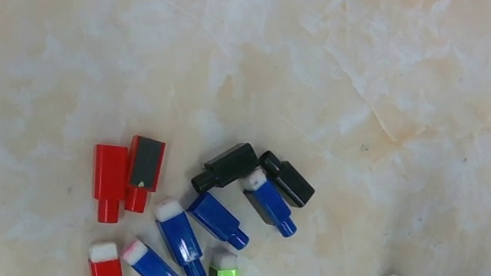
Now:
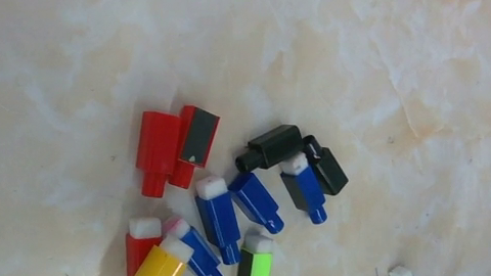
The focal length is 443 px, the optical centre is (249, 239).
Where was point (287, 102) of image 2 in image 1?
[242, 122]
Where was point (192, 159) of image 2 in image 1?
[141, 185]
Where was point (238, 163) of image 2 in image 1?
[194, 184]
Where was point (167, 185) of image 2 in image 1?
[122, 211]
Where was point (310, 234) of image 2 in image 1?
[284, 247]
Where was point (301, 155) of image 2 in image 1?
[258, 171]
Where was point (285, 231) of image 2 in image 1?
[255, 246]
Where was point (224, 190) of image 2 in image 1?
[179, 211]
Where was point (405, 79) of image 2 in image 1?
[372, 85]
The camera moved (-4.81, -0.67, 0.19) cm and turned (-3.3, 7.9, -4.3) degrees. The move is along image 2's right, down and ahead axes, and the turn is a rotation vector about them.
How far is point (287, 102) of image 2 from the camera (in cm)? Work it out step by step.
In image 1: (242, 122)
Lens distortion: small
Without the rotation = (242, 122) rotated by (3.3, -7.9, 4.3) degrees = (190, 90)
Parallax in x = 190 − 287 = -97 px
Pixels from centre = 190 − 249 = -59 px
Depth = (focal length × move right − pixels from centre × move ahead) / parallax = (443 × (-4.81) − (-59) × 0.19) / (-97) = (-2130.83 − (-11.21)) / (-97) = -2119.62 / (-97) = 21.9 cm
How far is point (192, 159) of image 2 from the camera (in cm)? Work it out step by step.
In image 1: (141, 185)
Lens distortion: small
Without the rotation = (141, 185) rotated by (3.3, -7.9, 4.3) degrees = (78, 145)
Parallax in x = 78 − 192 = -114 px
Pixels from centre = 78 − 249 = -171 px
Depth = (focal length × move right − pixels from centre × move ahead) / parallax = (443 × (-4.81) − (-171) × 0.19) / (-114) = (-2130.83 − (-32.49)) / (-114) = -2098.34 / (-114) = 18.4 cm
